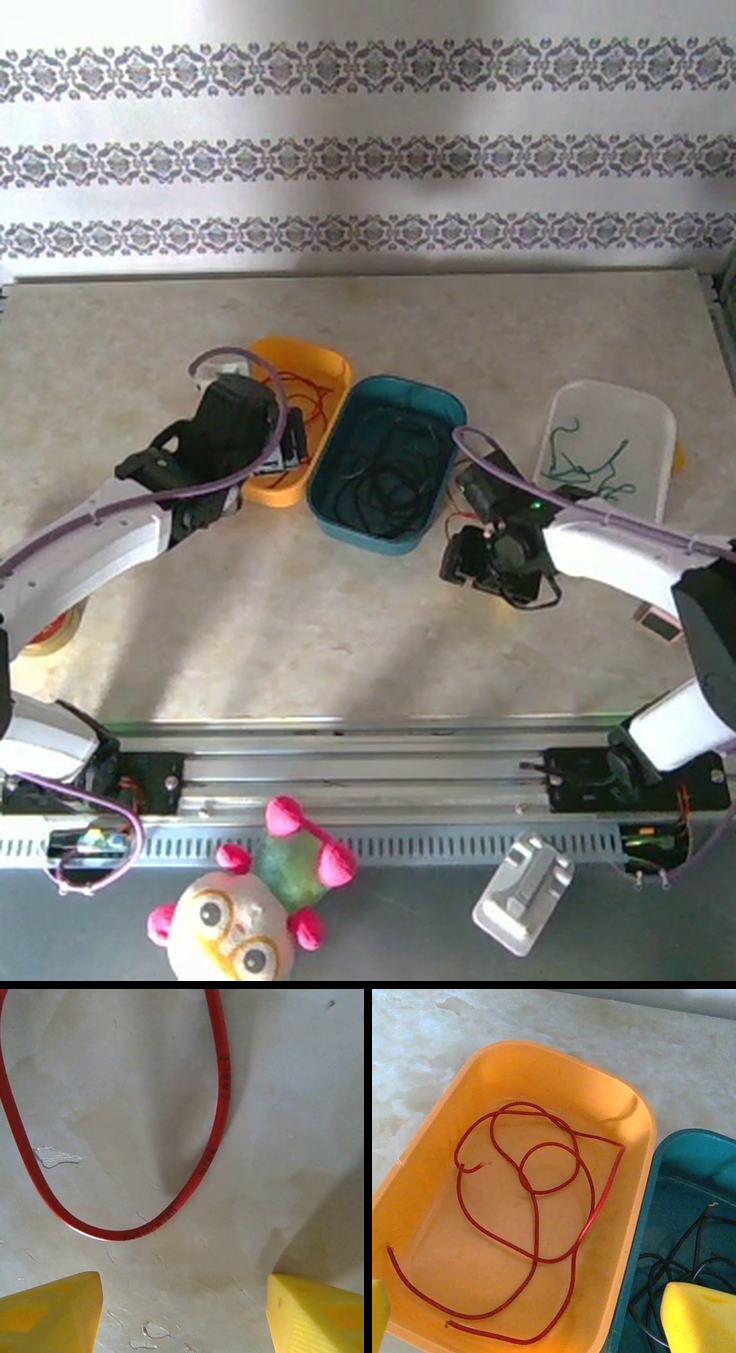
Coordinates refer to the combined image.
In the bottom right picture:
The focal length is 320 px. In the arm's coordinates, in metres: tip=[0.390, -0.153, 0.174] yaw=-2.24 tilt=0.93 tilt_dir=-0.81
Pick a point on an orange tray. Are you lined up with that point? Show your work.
Orange tray: pixel (424, 1172)
Going straight down, the gripper lands at: (483, 1322)
Error right in the picture ≈ -0.054 m
Error up in the picture ≈ 0.101 m
Picture right, in the arm's axes = (cos(yaw), sin(yaw)) = (cos(-2.24), sin(-2.24)) = (-0.620, -0.784)
Picture up, in the arm's axes = (-sin(yaw), cos(yaw)) = (0.784, -0.620)
Move = error right * picture right + error up * picture up = -0.054 * (-0.620, -0.784) + 0.101 * (0.784, -0.620) = (0.113, -0.020) m
Goal = tip + move = (0.390, -0.153) + (0.113, -0.020) = (0.503, -0.173) m
Length of the move = sqrt(0.113^2 + (-0.020)^2) = 0.115 m
Lined up (within 0.02 m)? 0.115 >= 0.02, so no
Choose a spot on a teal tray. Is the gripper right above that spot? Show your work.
Teal tray: pixel (695, 1172)
Going straight down, the gripper lands at: (483, 1322)
Error right in the picture ≈ 0.189 m
Error up in the picture ≈ 0.130 m
Picture right, in the arm's axes = (cos(yaw), sin(yaw)) = (cos(-2.24), sin(-2.24)) = (-0.620, -0.784)
Picture up, in the arm's axes = (-sin(yaw), cos(yaw)) = (0.784, -0.620)
Move = error right * picture right + error up * picture up = 0.189 * (-0.620, -0.784) + 0.130 * (0.784, -0.620) = (-0.015, -0.229) m
Goal = tip + move = (0.390, -0.153) + (-0.015, -0.229) = (0.375, -0.382) m
Length of the move = sqrt((-0.015)^2 + (-0.229)^2) = 0.229 m
Lined up (within 0.02 m)? 0.229 >= 0.02, so no
